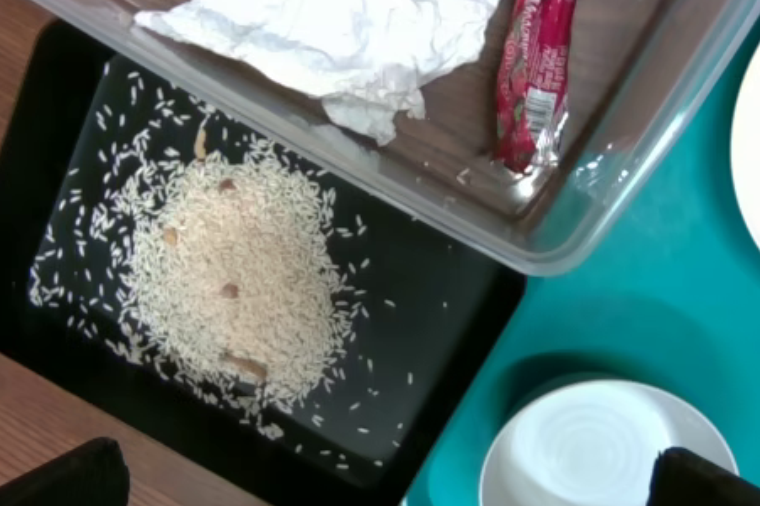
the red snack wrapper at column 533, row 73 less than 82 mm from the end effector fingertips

nope

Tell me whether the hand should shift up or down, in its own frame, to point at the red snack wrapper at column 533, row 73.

up

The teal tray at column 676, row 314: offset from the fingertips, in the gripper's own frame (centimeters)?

right: 15.0 cm, down: 7.6 cm and forward: 18.1 cm

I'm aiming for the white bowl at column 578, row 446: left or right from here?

right

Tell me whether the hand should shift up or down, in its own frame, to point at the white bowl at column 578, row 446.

down

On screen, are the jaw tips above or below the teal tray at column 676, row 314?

below

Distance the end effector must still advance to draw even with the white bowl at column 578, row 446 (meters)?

about 0.160 m

